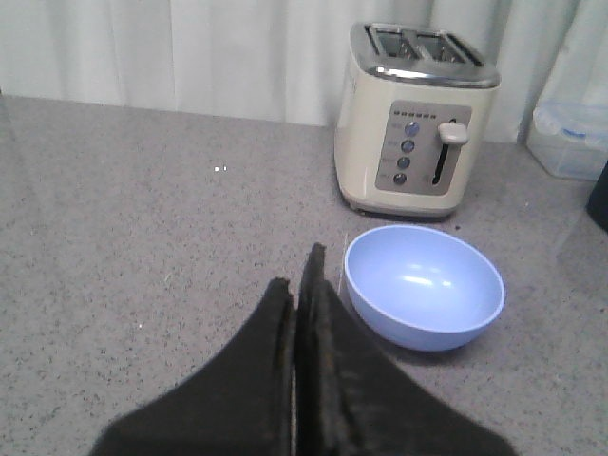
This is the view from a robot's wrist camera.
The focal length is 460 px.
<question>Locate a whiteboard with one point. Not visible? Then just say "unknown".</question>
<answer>unknown</answer>
<question>Can you tell how far the blue bowl is from the camera? Not visible? Then just say "unknown".</question>
<answer>Depth: 0.446 meters.</answer>
